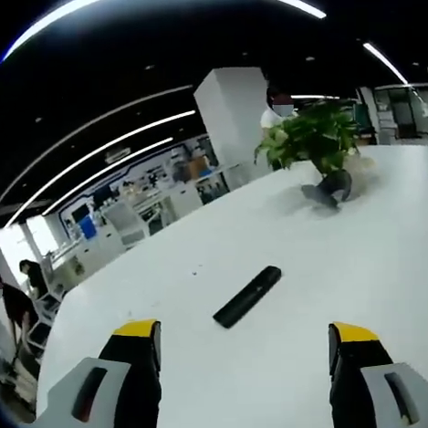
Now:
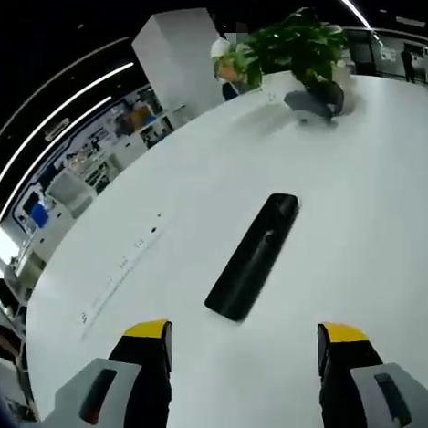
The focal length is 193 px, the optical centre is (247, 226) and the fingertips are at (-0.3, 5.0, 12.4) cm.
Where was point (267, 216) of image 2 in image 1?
[261, 278]
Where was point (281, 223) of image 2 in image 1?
[267, 284]
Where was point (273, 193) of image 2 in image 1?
[269, 265]
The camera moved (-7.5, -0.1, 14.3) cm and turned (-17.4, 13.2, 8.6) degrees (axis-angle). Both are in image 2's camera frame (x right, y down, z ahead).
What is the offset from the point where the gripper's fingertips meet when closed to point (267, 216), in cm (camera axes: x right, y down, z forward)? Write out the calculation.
In image 1: (261, 278)
Lens distortion: small
With the camera's turn undone = (261, 278) rotated by (17.4, -13.2, -8.6) degrees = (219, 219)
Shift in x = 219 - 267 = -48 px
Pixels from centre = 219 - 247 = -28 px
Depth = (focal length * move right - pixels from centre * move ahead) / shift = (193 * (-7.5) - (-28) * 14.3) / (-48) = (-1447.5 - (-400.4)) / (-48) = -1047.1 / (-48) = 21.8 cm
Right of the camera = (x - centre x) * depth / focal length = (267 - 247) * 21.8 / 193 = 2.3 cm
Down from the camera = (y - centre y) * depth / focal length = (216 - 226) * 21.8 / 193 = -1.1 cm
Offset = (right, down, depth) - fingertips = (2.3, -1.1, 21.8) - (-0.3, 5.0, 12.4) = (2.6, -6.1, 9.4) cm
Between the fingers? no
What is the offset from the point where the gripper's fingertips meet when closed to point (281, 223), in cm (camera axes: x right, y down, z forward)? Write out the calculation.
In image 1: (267, 284)
Lens distortion: small
With the camera's turn undone = (267, 284) rotated by (17.4, -13.2, -8.6) degrees = (226, 224)
Shift in x = 226 - 281 = -55 px
Pixels from centre = 226 - 247 = -21 px
Depth = (focal length * move right - pixels from centre * move ahead) / shift = (193 * (-7.5) - (-21) * 14.3) / (-55) = (-1447.5 - (-300.3)) / (-55) = -1147.2 / (-55) = 20.9 cm
Right of the camera = (x - centre x) * depth / focal length = (281 - 247) * 20.9 / 193 = 3.7 cm
Down from the camera = (y - centre y) * depth / focal length = (223 - 226) * 20.9 / 193 = -0.3 cm
Offset = (right, down, depth) - fingertips = (3.7, -0.3, 20.9) - (-0.3, 5.0, 12.4) = (4.0, -5.3, 8.5) cm
Between the fingers? no
